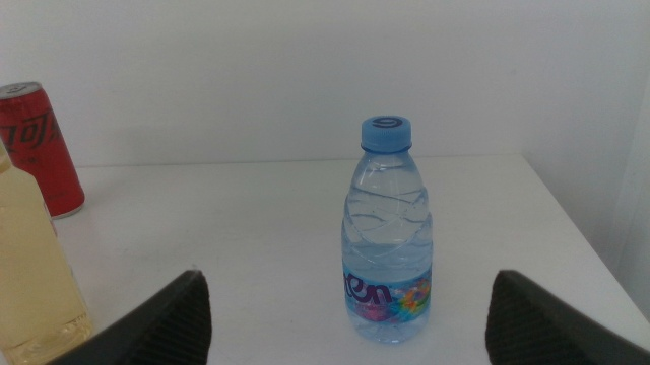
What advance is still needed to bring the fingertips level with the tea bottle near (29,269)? Roughly 0.173 meters
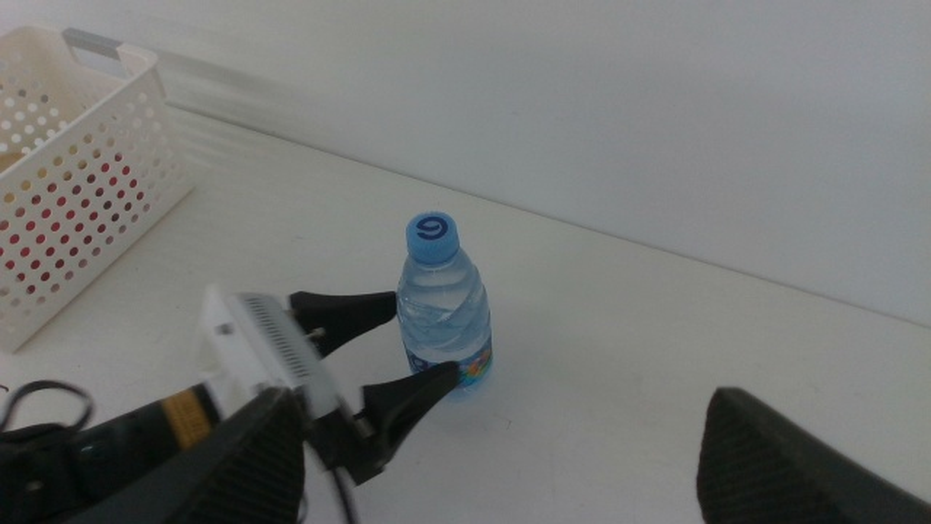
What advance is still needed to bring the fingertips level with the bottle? Roughly 0.279 meters
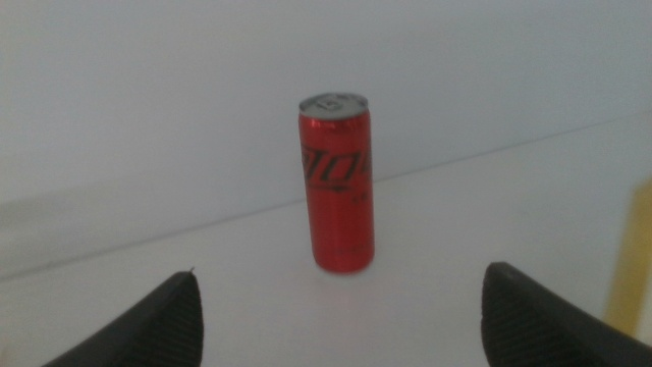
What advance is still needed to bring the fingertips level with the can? Roughly 0.211 meters
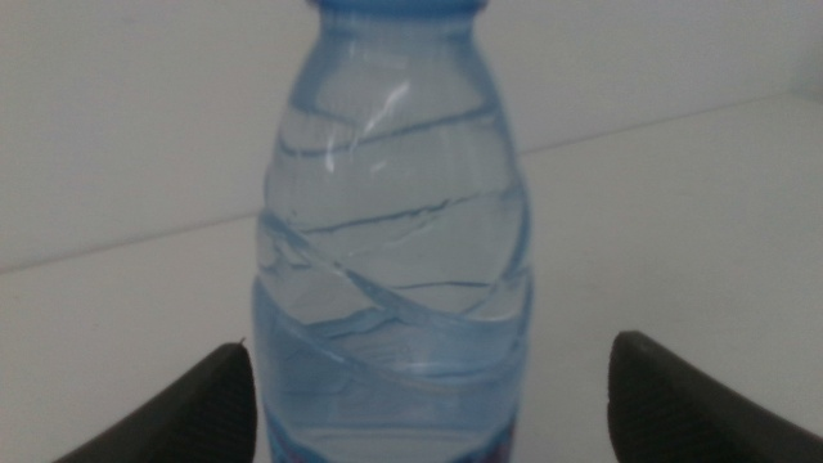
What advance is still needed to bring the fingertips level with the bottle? Roughly 0.176 meters
